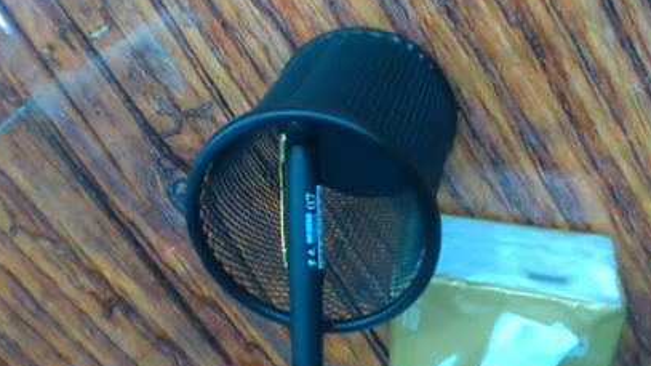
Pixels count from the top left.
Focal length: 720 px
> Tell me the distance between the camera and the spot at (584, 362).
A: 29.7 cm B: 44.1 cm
A
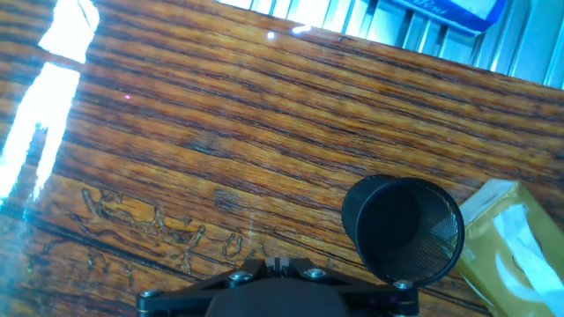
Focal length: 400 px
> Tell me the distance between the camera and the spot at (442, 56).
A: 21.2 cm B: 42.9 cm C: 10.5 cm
B
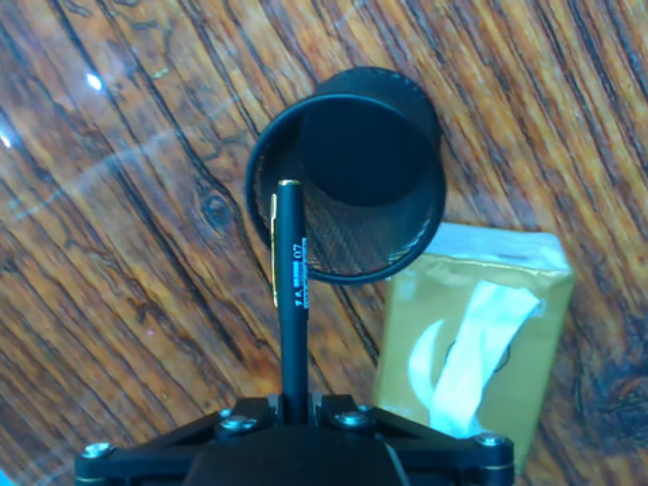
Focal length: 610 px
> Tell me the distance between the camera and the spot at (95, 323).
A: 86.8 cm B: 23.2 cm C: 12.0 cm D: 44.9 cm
D
